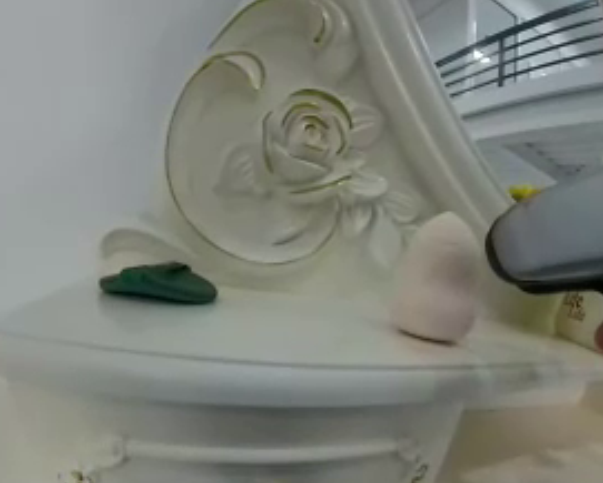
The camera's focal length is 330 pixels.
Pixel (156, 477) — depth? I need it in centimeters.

8 cm

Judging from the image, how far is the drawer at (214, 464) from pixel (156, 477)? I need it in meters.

0.02 m

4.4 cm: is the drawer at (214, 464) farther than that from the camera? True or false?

True

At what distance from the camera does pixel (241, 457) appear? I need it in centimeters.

9 cm

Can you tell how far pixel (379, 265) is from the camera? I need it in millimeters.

240 mm

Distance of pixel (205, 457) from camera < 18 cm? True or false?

True

